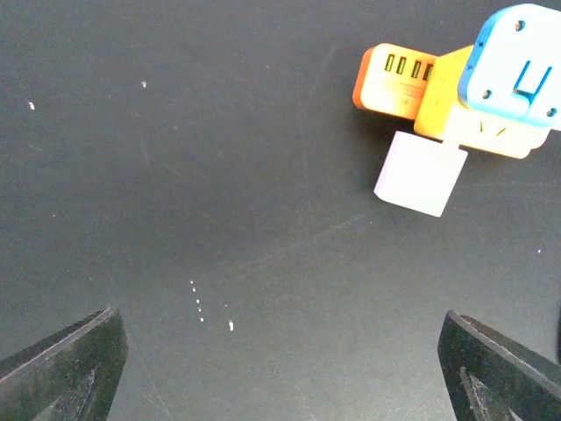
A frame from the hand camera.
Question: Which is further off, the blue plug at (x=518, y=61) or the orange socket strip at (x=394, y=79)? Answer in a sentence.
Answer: Measured from the camera, the farther of the blue plug at (x=518, y=61) and the orange socket strip at (x=394, y=79) is the orange socket strip.

